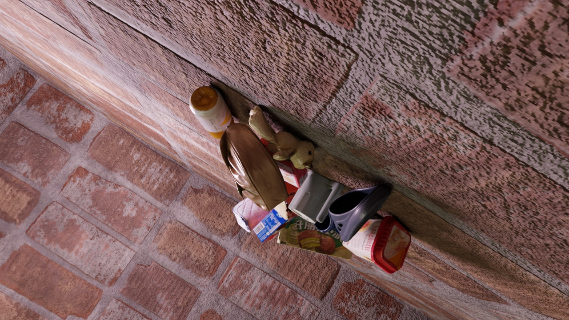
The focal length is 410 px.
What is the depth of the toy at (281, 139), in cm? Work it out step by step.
Edges: (248, 120), (311, 163)
Physical span ≈ 14.6 cm
Span in the image = sqrt((311 - 248)^2 + (163 - 120)^2) = 76 px
Depth = focal length * physical span / span in the image = 410 * 14.6 / 76 = 78.8 cm
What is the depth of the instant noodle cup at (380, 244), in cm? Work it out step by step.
Edges: (343, 241), (396, 271)
Physical span ≈ 14.7 cm
Span in the image = sqrt((396 - 343)^2 + (271 - 241)^2) = 61 px
Depth = focal length * physical span / span in the image = 410 * 14.7 / 61 = 98.8 cm
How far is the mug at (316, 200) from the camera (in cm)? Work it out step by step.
Edges: (326, 178), (303, 218)
Physical span ≈ 11.3 cm
Span in the image = sqrt((326 - 303)^2 + (218 - 178)^2) = 46 px
Depth = focal length * physical span / span in the image = 410 * 11.3 / 46 = 100.7 cm
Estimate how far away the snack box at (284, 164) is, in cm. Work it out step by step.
Edges: (260, 139), (307, 172)
Physical span ≈ 13.4 cm
Span in the image = sqrt((307 - 260)^2 + (172 - 139)^2) = 57 px
Depth = focal length * physical span / span in the image = 410 * 13.4 / 57 = 96.4 cm
